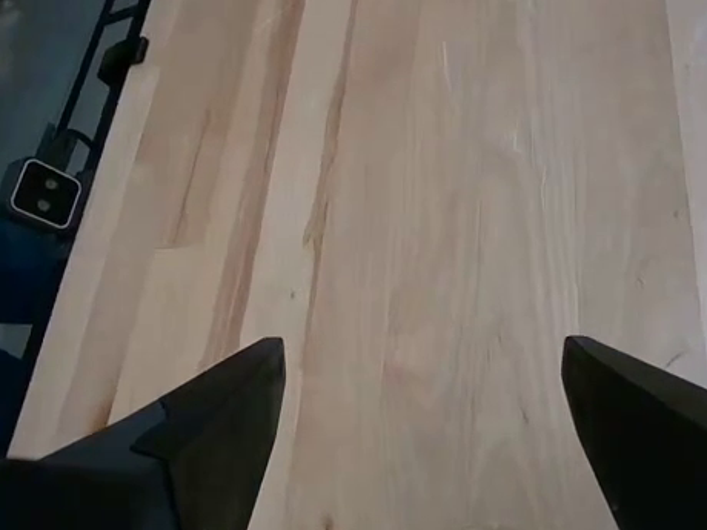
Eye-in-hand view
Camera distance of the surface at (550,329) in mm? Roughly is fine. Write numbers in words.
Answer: Two hundred twenty-two millimetres.
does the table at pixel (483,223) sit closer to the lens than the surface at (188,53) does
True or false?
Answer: True.
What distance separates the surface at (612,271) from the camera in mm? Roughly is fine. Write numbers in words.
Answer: Two hundred nineteen millimetres.
